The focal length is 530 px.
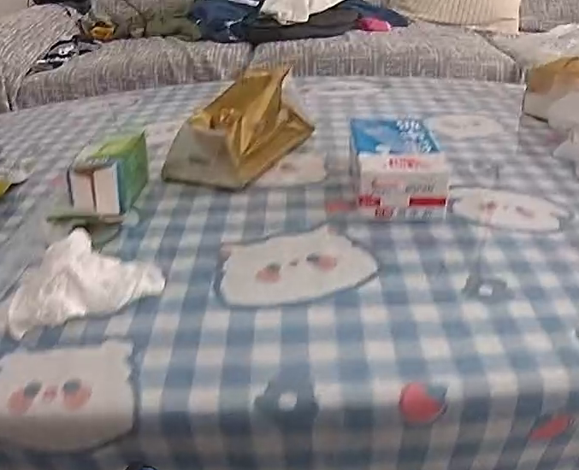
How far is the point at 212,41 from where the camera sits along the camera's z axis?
1.329 m

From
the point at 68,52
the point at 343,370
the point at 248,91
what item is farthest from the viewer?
the point at 68,52

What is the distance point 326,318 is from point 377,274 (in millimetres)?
53

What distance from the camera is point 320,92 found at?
27.08 inches

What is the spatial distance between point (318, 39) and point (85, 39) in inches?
30.78

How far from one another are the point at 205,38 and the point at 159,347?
1229mm

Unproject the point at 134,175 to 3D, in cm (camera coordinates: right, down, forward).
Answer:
(-12.8, -5.2, 42.4)

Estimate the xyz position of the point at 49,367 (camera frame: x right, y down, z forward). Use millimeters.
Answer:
(-138, 68, 270)

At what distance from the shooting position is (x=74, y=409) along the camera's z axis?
24.4 cm

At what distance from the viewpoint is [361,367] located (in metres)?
0.259

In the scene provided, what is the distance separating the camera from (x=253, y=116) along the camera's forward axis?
0.475 meters

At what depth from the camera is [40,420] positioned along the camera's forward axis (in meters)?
0.243

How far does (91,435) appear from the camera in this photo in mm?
246

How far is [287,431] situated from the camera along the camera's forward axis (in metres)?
0.243

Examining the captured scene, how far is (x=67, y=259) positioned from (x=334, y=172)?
249 mm

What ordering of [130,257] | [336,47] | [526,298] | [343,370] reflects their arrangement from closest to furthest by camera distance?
[343,370], [526,298], [130,257], [336,47]

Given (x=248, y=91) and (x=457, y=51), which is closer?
(x=248, y=91)

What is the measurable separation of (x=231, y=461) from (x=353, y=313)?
4.22 inches

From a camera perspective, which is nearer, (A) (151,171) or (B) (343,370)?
(B) (343,370)

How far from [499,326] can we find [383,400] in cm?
8.7

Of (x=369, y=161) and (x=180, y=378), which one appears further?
(x=369, y=161)

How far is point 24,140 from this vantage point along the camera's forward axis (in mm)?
627

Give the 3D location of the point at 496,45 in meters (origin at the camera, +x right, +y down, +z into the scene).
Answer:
(0.551, -0.552, 1.336)
